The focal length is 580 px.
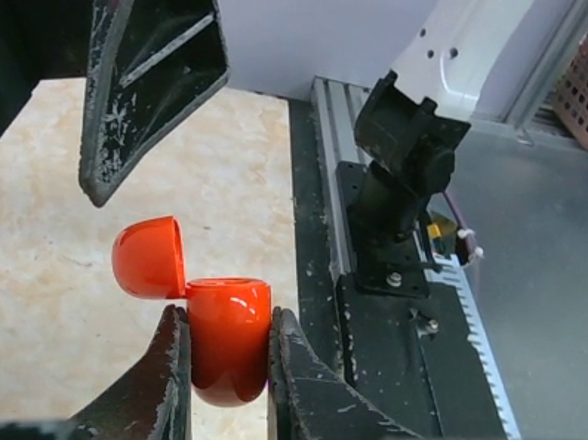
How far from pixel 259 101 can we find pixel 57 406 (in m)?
0.49

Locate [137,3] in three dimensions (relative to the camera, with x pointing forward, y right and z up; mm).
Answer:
(176, -48, 66)

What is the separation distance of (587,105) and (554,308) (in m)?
0.41

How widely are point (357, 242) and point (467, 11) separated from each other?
21.8cm

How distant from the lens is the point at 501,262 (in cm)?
61.4

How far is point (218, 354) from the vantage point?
0.13 metres

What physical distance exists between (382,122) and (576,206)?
36.1 cm

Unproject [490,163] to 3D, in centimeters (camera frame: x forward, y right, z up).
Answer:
(77.2, 24.9, 7.1)

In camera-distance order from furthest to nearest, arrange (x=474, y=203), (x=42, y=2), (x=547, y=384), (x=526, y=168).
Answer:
(x=526, y=168), (x=474, y=203), (x=547, y=384), (x=42, y=2)

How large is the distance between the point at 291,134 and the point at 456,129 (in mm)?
272

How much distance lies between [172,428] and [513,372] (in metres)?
0.46

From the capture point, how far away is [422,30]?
491 millimetres

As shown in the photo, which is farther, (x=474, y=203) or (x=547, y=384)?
(x=474, y=203)

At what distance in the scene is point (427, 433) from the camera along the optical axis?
0.43 metres

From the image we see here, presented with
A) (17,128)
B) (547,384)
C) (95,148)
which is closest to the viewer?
(95,148)

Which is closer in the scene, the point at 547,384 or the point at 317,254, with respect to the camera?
the point at 547,384

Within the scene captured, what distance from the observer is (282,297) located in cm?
49.3

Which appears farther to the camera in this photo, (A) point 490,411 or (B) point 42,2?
(A) point 490,411

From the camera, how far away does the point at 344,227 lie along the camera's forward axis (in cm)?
58.3

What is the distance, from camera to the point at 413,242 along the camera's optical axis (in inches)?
23.05

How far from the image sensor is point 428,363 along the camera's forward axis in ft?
1.56

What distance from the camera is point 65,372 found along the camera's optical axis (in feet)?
1.25

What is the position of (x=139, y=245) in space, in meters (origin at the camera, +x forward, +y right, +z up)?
(0.131, -0.036, -0.006)
